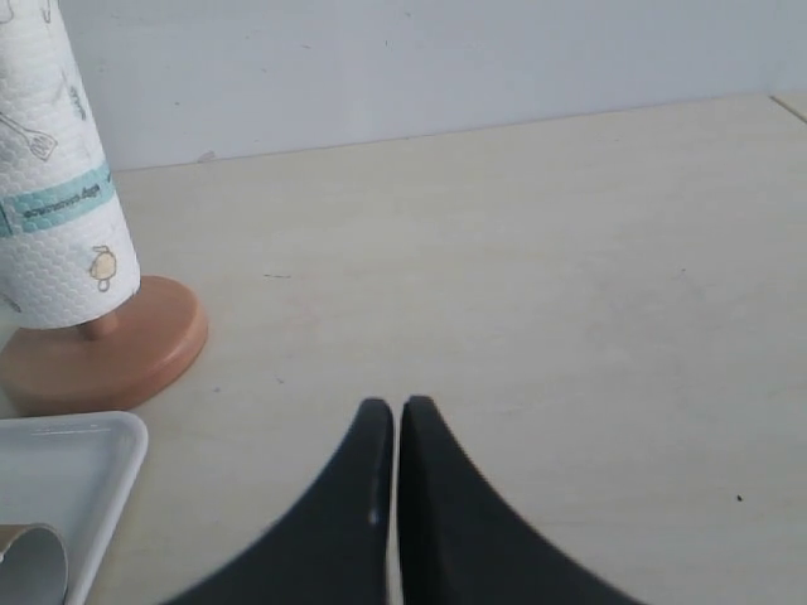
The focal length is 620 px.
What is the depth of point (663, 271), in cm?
42.3
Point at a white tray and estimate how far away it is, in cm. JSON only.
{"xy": [68, 466], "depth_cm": 35.0}
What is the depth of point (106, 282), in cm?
34.7
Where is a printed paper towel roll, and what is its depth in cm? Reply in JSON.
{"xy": [68, 261], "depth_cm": 32.7}
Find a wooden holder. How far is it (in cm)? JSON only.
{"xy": [110, 362], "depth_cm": 38.8}
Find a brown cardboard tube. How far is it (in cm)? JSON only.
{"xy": [32, 548], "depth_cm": 26.8}
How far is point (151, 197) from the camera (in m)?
0.624
